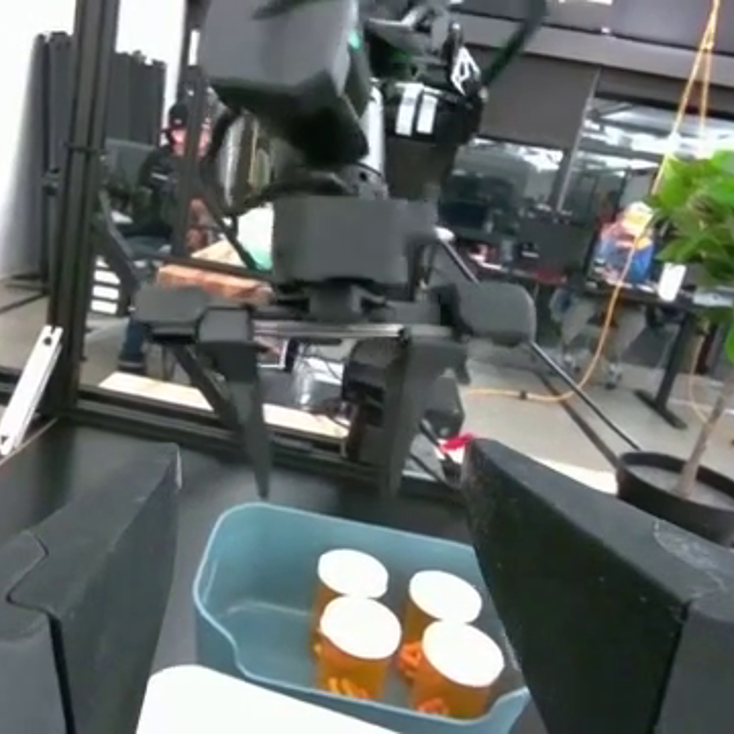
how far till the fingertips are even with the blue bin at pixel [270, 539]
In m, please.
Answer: about 0.309 metres
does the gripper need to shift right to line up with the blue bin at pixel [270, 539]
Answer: nope
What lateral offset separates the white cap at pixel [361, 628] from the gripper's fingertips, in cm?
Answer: 4.1 centimetres to the right
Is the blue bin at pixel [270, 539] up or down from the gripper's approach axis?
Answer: down
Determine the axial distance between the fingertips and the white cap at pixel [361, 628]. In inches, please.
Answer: about 8.3 inches
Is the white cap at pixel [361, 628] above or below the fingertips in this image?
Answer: below
